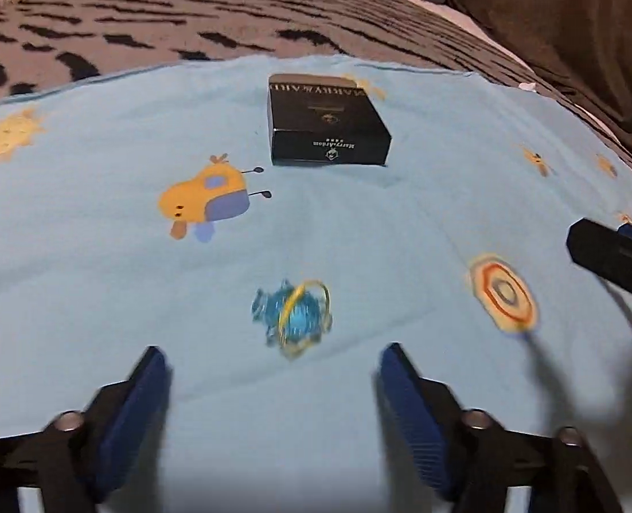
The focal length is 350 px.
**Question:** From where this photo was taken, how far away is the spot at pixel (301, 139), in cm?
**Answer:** roughly 19.3 centimeters

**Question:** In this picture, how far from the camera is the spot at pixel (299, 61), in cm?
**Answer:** roughly 30.8 centimeters

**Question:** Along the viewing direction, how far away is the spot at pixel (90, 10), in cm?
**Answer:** roughly 48.3 centimeters

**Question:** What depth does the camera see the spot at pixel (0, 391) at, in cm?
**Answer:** roughly 8.8 centimeters

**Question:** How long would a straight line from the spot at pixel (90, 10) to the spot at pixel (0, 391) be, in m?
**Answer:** roughly 0.767 meters

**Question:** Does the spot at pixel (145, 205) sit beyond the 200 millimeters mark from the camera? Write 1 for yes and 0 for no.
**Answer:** 0

